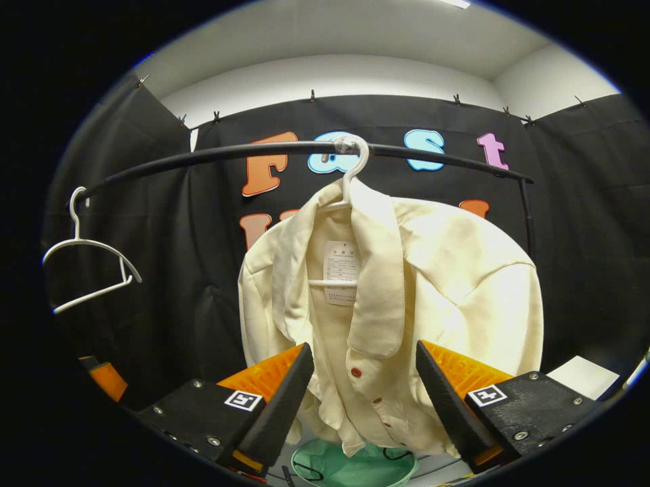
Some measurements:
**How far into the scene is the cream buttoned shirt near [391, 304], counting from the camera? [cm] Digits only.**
19.5

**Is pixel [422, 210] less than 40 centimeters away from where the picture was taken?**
yes

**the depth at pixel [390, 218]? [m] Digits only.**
0.202

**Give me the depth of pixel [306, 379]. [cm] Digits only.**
11.8

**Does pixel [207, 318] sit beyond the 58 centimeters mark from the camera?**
yes

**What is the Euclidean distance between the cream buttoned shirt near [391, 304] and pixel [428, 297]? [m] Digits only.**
0.037

